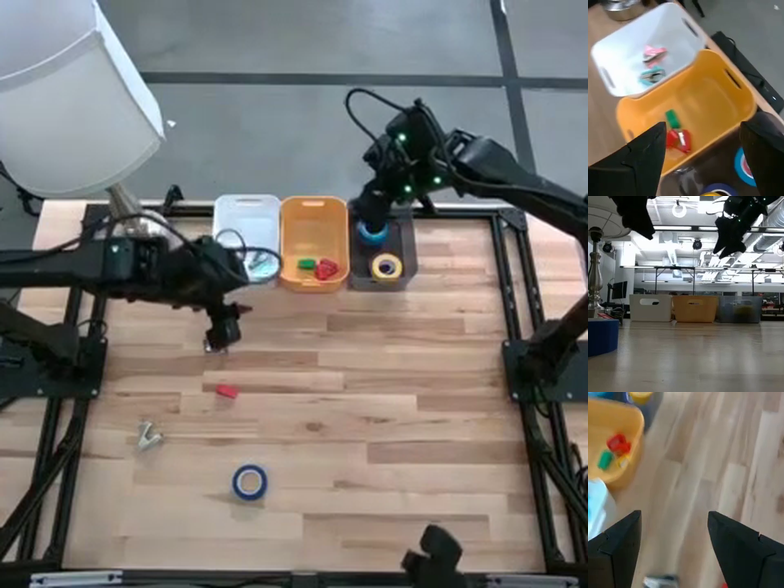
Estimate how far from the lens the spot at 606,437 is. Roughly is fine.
14 in

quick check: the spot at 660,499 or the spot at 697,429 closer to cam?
the spot at 660,499

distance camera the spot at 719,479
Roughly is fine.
14 in

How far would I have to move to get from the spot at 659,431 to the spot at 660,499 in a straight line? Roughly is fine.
6 in

